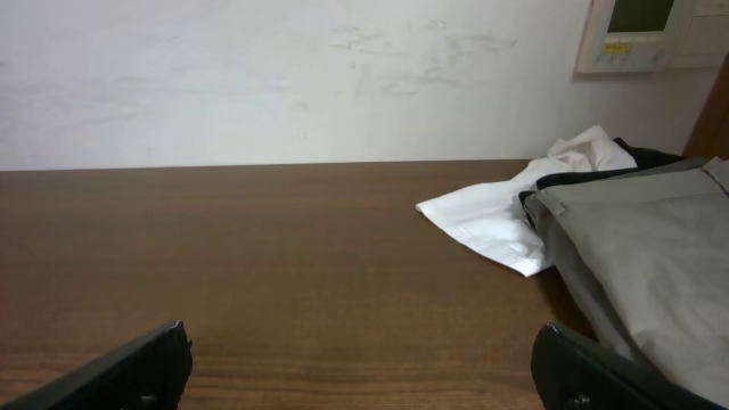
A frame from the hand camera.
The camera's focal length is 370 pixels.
From the end effector fingertips to the khaki garment at pixel 654,268 it is 30.9 centimetres.
